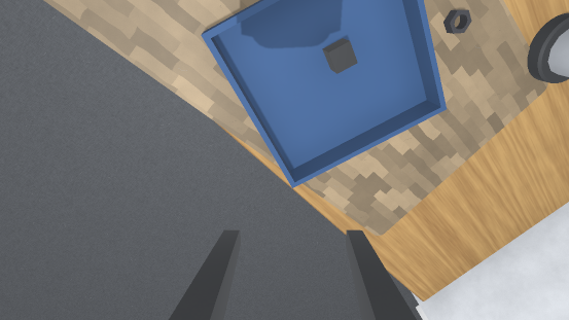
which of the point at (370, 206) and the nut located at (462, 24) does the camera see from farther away The point at (370, 206), by depth.
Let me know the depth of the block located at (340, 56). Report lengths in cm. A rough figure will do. 35 cm from the camera.
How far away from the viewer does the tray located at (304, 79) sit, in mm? About 383 mm from the camera.
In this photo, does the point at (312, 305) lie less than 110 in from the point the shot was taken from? yes
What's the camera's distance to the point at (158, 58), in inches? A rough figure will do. Depth: 14 in.
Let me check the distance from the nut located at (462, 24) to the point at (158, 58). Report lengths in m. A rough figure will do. It comes to 0.37 m.
